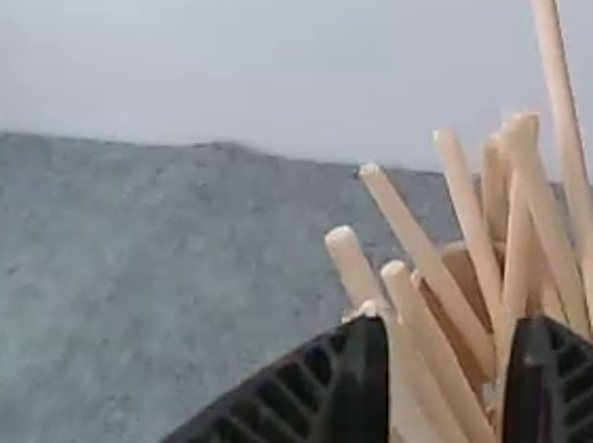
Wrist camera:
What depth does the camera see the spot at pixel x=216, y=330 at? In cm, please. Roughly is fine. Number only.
44
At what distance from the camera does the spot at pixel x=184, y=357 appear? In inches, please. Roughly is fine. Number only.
17
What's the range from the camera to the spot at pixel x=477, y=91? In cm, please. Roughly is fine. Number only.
51
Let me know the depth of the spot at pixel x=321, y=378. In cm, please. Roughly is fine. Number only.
12
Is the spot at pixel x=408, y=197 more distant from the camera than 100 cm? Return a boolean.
false
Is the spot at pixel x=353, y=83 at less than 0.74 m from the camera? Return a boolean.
true
